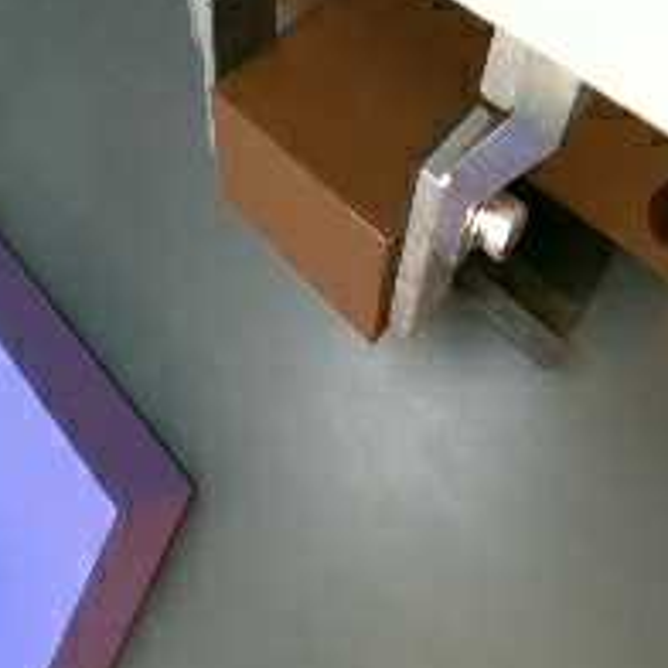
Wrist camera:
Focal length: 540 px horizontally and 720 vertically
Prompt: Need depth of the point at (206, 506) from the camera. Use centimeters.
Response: 24.0

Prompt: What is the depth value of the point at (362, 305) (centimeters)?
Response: 14.6

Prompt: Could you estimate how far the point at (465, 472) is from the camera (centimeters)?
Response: 20.3

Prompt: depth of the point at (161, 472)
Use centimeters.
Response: 22.8

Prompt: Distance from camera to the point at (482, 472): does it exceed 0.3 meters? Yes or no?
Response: No

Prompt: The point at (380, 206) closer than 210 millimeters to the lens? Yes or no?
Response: Yes

